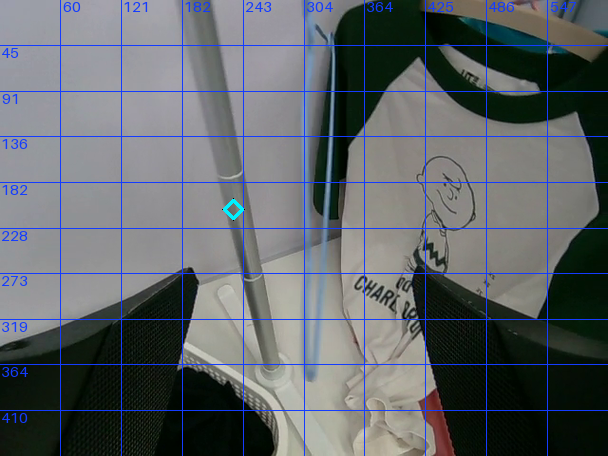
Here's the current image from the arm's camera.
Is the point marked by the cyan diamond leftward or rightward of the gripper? left
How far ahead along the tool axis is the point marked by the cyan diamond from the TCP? 13.0 centimeters
